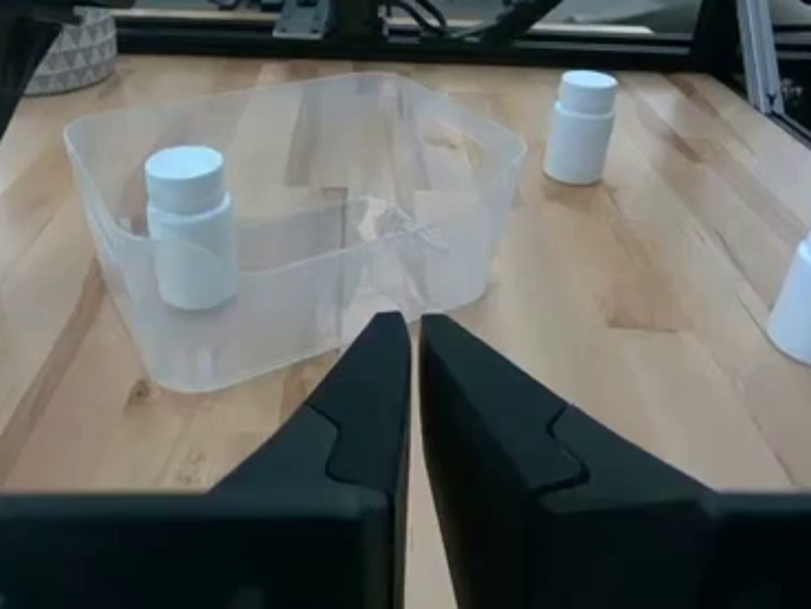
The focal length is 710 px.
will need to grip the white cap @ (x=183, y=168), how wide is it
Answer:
3.4 centimetres
